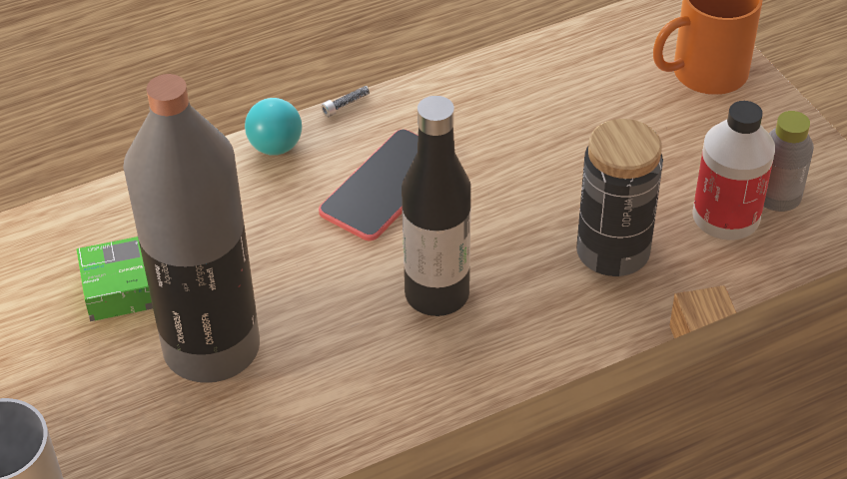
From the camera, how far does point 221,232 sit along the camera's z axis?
1.292 metres

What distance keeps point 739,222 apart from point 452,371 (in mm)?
313

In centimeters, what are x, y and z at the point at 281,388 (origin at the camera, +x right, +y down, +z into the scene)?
(-12.5, 13.1, 141.3)

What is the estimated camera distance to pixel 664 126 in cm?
163.2

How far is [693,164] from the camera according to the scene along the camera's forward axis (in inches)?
62.79

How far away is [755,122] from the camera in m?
1.438

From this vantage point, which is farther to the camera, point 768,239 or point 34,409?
point 768,239

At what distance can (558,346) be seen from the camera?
1.441 m

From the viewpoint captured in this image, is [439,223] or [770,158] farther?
[770,158]

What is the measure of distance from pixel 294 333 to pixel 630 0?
1.905 feet

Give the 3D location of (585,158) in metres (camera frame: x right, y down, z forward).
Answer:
(0.144, -0.072, 1.423)

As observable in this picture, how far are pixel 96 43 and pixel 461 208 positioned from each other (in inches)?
71.70

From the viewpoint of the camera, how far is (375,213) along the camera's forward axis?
5.064ft

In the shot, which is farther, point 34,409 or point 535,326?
point 535,326

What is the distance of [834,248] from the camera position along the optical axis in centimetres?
151.7

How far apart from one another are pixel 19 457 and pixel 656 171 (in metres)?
0.597

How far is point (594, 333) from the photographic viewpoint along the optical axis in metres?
1.451
